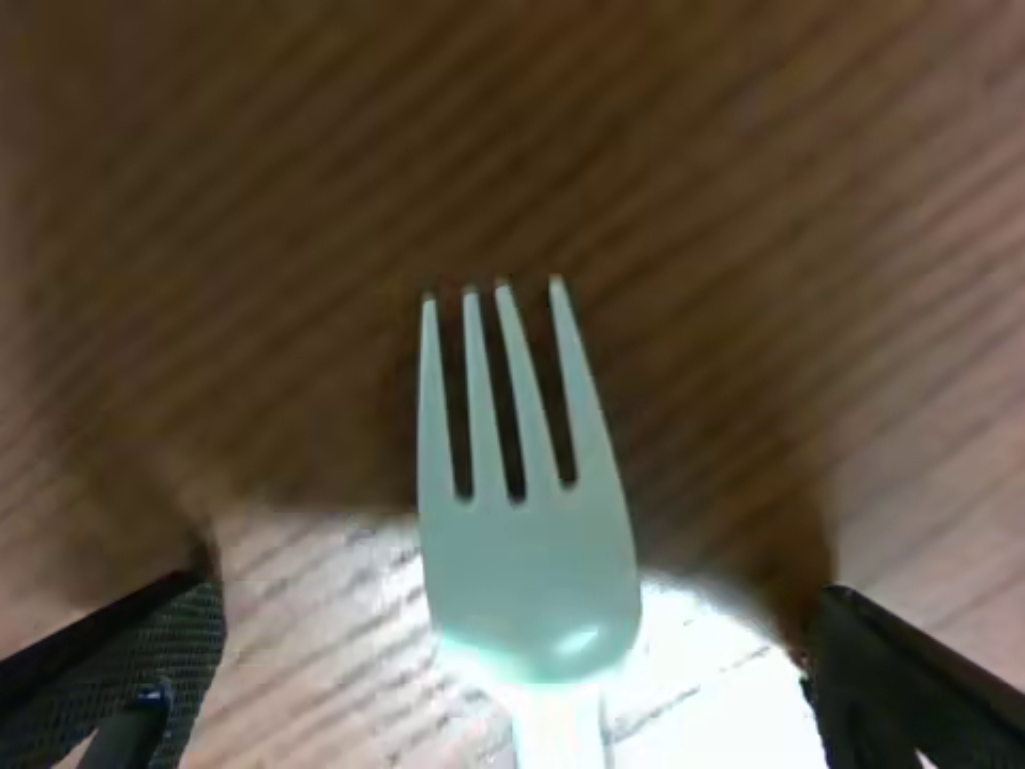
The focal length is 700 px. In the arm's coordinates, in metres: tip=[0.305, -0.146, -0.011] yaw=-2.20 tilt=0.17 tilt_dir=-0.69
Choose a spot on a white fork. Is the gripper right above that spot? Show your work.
White fork: pixel (528, 562)
Going straight down, the gripper lands at: (504, 635)
Gap right in the picture ≈ 0.002 m
Gap up in the picture ≈ 0.015 m
Picture right, in the arm's axes = (cos(yaw), sin(yaw)) = (cos(-2.20), sin(-2.20)) = (-0.589, -0.808)
Picture up, in the arm's axes = (-sin(yaw), cos(yaw)) = (0.808, -0.589)
Move = gap right × picture right + gap up × picture up = 0.002 × (-0.589, -0.808) + 0.015 × (0.808, -0.589) = (0.011, -0.010) m
Target = tip + move = (0.305, -0.146) + (0.011, -0.010) = (0.316, -0.156) m
Distance to move = √(0.011² + (-0.010)²) = 0.015 m
Lined up (within 0.02 m)? 0.015 < 0.02, so yes
